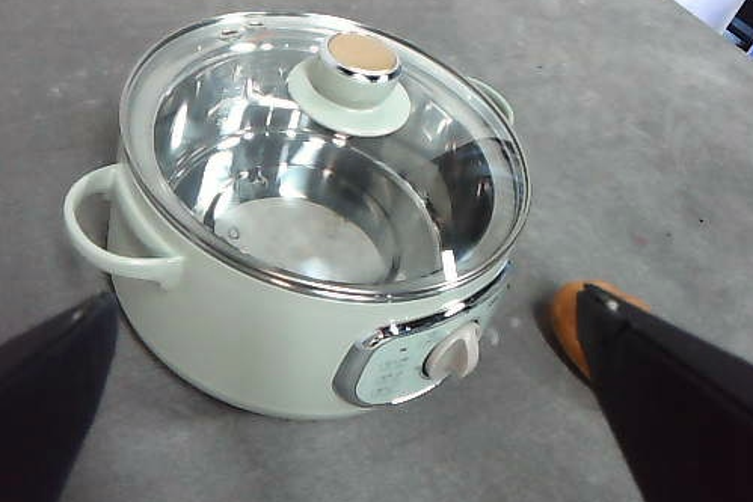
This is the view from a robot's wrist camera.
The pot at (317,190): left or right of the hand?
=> Left
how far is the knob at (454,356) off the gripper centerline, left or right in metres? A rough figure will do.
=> Right 0.06 meters
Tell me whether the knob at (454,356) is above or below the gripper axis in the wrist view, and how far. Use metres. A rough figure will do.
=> Down 0.15 meters
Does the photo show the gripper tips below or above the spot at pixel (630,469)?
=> Above
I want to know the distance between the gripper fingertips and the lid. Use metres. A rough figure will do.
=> About 0.38 meters
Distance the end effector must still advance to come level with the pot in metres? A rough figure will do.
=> About 0.37 meters
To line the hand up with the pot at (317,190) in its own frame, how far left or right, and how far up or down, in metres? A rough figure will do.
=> Left 0.02 meters; down 0.12 meters
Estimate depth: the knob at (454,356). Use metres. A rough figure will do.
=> About 0.37 meters
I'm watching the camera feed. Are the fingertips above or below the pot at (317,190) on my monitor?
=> Below
